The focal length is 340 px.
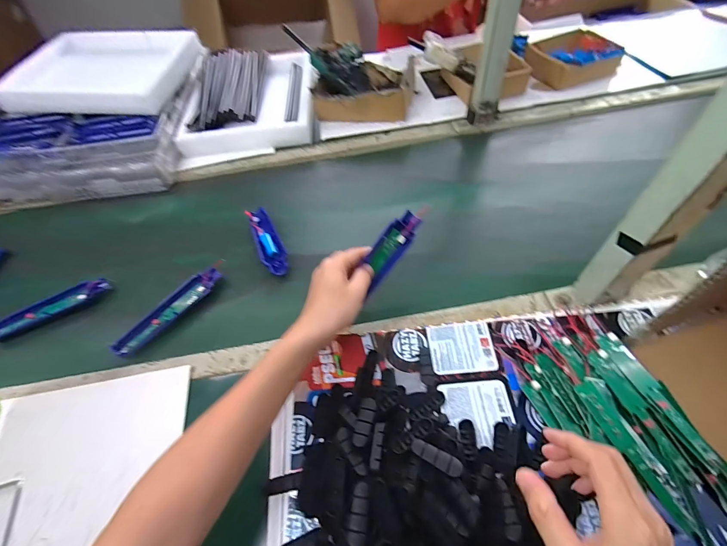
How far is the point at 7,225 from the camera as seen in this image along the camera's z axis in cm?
71.2

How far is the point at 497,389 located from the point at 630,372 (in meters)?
0.14

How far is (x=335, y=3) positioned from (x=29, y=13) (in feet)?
5.49

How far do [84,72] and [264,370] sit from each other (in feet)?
3.63

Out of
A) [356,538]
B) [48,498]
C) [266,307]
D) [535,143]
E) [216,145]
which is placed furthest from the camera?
[216,145]

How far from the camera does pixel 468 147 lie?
0.73 metres

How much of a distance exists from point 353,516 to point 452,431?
0.454 ft

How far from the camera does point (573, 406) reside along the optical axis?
1.208ft

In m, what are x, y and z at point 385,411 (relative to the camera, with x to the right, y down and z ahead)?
(0.023, 0.145, 0.361)

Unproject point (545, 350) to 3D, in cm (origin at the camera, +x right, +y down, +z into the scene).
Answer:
(22.7, 9.6, 42.7)

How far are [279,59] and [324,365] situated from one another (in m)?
0.85

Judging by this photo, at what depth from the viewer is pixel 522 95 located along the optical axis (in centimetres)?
76.8

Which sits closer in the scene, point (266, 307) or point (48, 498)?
point (48, 498)

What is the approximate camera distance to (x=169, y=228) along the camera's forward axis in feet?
2.45

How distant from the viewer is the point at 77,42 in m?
0.90

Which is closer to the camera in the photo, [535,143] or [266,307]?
[266,307]

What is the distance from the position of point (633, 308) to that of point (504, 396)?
0.22 metres

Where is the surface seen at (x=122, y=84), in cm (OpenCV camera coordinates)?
(-72.5, -56.7, 103.0)

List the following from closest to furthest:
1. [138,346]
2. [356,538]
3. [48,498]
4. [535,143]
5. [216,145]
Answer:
[356,538]
[48,498]
[138,346]
[535,143]
[216,145]

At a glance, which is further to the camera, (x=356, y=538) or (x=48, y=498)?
(x=48, y=498)

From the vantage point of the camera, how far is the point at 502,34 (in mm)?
592

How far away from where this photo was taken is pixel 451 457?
31.4 centimetres

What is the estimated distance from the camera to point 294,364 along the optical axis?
338mm
